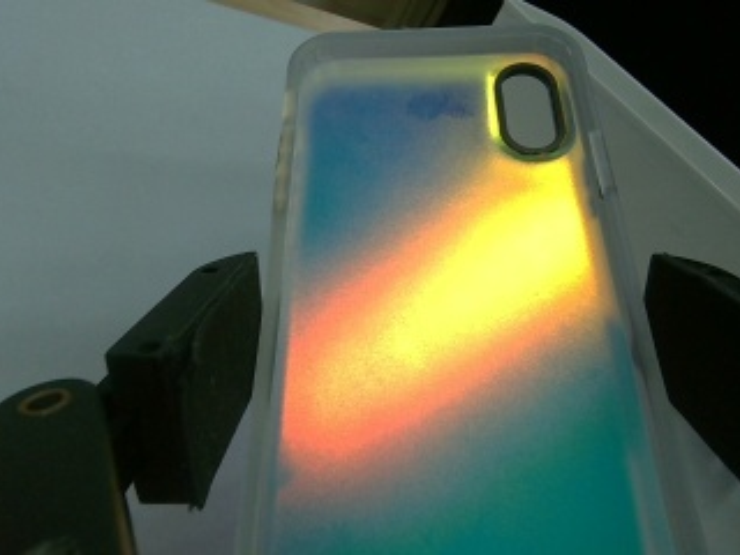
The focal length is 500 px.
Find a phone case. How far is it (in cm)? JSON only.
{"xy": [452, 433], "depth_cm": 7.6}
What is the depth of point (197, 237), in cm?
18.9
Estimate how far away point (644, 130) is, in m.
0.265
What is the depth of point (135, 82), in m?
0.233
